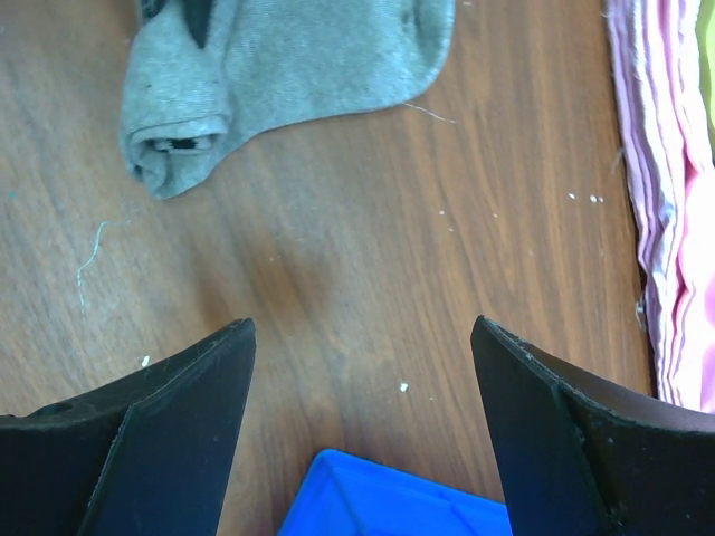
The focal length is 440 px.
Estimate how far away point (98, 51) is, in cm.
19.0
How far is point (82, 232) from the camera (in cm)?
19.5
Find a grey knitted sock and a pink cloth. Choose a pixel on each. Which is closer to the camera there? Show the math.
Grey knitted sock: at (279, 64), depth ≈ 21.1 cm
Pink cloth: at (654, 44), depth ≈ 26.1 cm
Compare the depths: 21.1 < 26.1
Answer: grey knitted sock
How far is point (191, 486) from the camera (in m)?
0.096
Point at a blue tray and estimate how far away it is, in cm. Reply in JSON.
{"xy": [351, 496], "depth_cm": 20.9}
